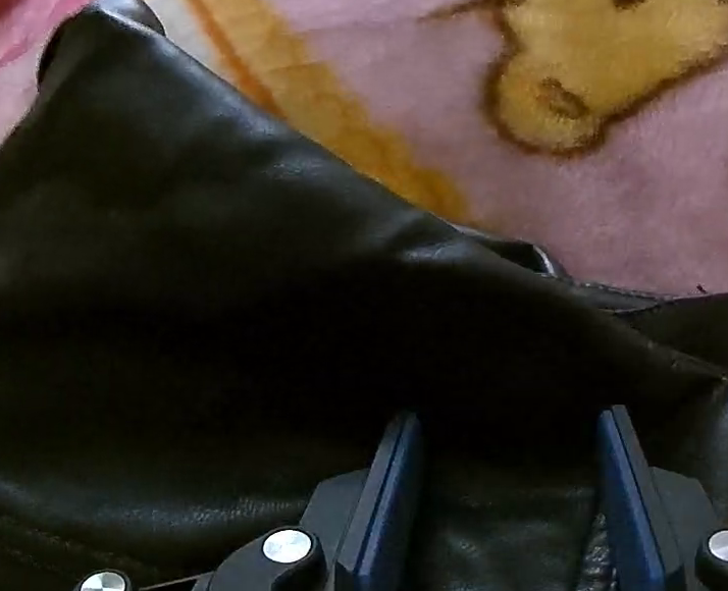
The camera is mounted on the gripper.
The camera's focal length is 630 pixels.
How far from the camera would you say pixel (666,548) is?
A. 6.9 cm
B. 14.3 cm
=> A. 6.9 cm
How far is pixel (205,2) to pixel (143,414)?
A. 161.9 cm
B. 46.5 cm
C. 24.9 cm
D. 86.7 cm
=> C. 24.9 cm
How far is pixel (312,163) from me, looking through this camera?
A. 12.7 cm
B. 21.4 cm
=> A. 12.7 cm
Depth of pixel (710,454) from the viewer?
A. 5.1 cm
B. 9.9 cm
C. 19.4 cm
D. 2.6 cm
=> B. 9.9 cm
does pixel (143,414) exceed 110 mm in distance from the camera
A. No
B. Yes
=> B. Yes
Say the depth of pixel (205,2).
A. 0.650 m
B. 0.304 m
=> B. 0.304 m
